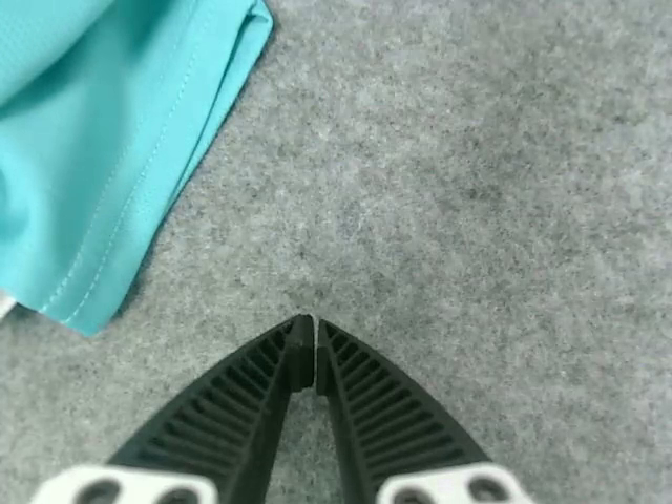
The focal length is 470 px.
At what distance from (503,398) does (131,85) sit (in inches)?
6.48

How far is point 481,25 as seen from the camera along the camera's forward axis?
0.17 m

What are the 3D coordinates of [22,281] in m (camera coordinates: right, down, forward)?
(-0.100, 0.009, 0.147)

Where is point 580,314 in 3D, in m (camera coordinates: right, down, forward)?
(0.076, 0.020, 0.154)

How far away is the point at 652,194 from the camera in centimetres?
15.9

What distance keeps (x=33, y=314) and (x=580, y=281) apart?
18.2cm

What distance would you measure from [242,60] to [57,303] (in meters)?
0.10

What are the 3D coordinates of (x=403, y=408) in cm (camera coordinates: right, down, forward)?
(1.1, 3.2, 9.6)

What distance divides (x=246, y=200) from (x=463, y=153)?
7.6 centimetres

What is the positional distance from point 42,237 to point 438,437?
13.3 cm

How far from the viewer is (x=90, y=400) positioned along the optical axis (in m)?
0.16

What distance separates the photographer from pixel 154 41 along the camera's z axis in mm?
169

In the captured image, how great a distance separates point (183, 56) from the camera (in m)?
0.17

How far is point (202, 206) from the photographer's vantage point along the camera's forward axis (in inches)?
6.40

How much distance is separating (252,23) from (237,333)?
10.9 cm

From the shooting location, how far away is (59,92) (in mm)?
155

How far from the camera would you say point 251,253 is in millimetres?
160

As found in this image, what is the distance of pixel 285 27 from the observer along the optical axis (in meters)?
0.17
